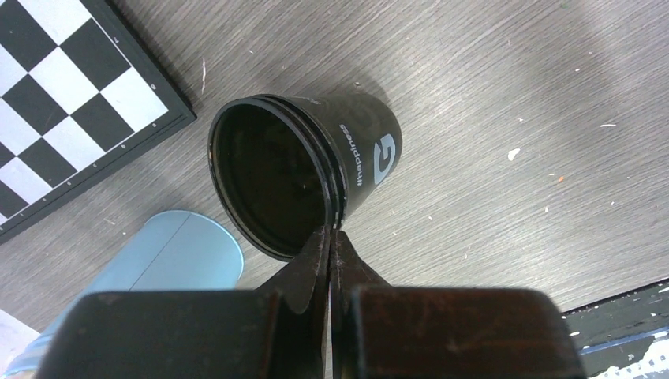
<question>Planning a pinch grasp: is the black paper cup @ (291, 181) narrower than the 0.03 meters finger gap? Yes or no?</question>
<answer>no</answer>
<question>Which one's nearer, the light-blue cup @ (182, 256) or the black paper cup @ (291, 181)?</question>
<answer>black paper cup</answer>
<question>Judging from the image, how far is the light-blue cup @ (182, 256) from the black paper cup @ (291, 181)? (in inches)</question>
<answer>5.1</answer>
